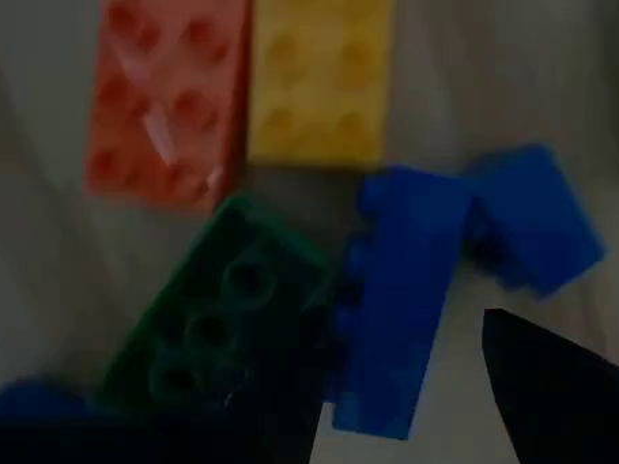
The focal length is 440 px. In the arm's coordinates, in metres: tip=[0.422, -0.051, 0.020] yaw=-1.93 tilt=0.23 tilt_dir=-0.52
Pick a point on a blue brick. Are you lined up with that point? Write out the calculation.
Blue brick: at (399, 306)
Spot straight below the gripper: (411, 322)
Gap right in the picture ≈ -0.004 m
Gap up in the picture ≈ 0.005 m
Picture right, in the arm's axes = (cos(yaw), sin(yaw)) = (cos(-1.93), sin(-1.93)) = (-0.352, -0.936)
Picture up, in the arm's axes = (-sin(yaw), cos(yaw)) = (0.936, -0.352)
Move = gap right × picture right + gap up × picture up = -0.004 × (-0.352, -0.936) + 0.005 × (0.936, -0.352) = (0.006, 0.002) m
Goal = tip + move = (0.422, -0.051) + (0.006, 0.002) = (0.428, -0.049) m
Distance to move = √(0.006² + 0.002²) = 0.006 m
Lined up (within 0.02 m)? 0.006 < 0.02, so yes
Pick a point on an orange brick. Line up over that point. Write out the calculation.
Orange brick: at (168, 102)
Spot straight below the gripper: (411, 322)
Gap right in the picture ≈ -0.058 m
Gap up in the picture ≈ 0.053 m
Picture right, in the arm's axes = (cos(yaw), sin(yaw)) = (cos(-1.93), sin(-1.93)) = (-0.352, -0.936)
Picture up, in the arm's axes = (-sin(yaw), cos(yaw)) = (0.936, -0.352)
Move = gap right × picture right + gap up × picture up = -0.058 × (-0.352, -0.936) + 0.053 × (0.936, -0.352) = (0.070, 0.036) m
Goal = tip + move = (0.422, -0.051) + (0.070, 0.036) = (0.492, -0.015) m
Distance to move = √(0.070² + 0.036²) = 0.079 m
Lined up already (within 0.02 m)? 0.079 ≥ 0.02, so no
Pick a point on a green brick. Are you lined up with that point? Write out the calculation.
Green brick: at (222, 319)
Spot straight below the gripper: (411, 322)
Gap right in the picture ≈ -0.047 m
Gap up in the picture ≈ 0.000 m
Picture right, in the arm's axes = (cos(yaw), sin(yaw)) = (cos(-1.93), sin(-1.93)) = (-0.352, -0.936)
Picture up, in the arm's axes = (-sin(yaw), cos(yaw)) = (0.936, -0.352)
Move = gap right × picture right + gap up × picture up = -0.047 × (-0.352, -0.936) + 0.000 × (0.936, -0.352) = (0.017, 0.044) m
Goal = tip + move = (0.422, -0.051) + (0.017, 0.044) = (0.439, -0.007) m
Distance to move = √(0.017² + 0.044²) = 0.047 m
Lined up (within 0.02 m)? 0.047 ≥ 0.02, so no
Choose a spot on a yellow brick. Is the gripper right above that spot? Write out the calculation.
Yellow brick: at (317, 75)
Spot straight below the gripper: (411, 322)
Gap right in the picture ≈ -0.023 m
Gap up in the picture ≈ 0.059 m
Picture right, in the arm's axes = (cos(yaw), sin(yaw)) = (cos(-1.93), sin(-1.93)) = (-0.352, -0.936)
Picture up, in the arm's axes = (-sin(yaw), cos(yaw)) = (0.936, -0.352)
Move = gap right × picture right + gap up × picture up = -0.023 × (-0.352, -0.936) + 0.059 × (0.936, -0.352) = (0.063, 0.001) m
Goal = tip + move = (0.422, -0.051) + (0.063, 0.001) = (0.485, -0.050) m
Distance to move = √(0.063² + 0.001²) = 0.063 m
Lined up (within 0.02 m)? 0.063 ≥ 0.02, so no
